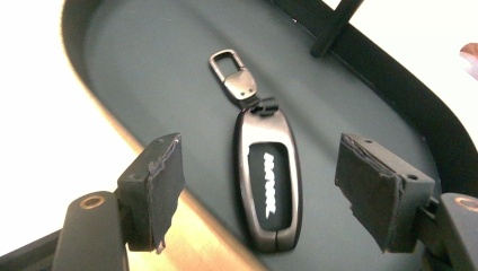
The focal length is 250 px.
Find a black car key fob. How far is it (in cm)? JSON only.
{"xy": [266, 149], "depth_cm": 15.2}
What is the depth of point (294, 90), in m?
0.18
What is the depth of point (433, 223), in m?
0.06
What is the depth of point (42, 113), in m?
0.16
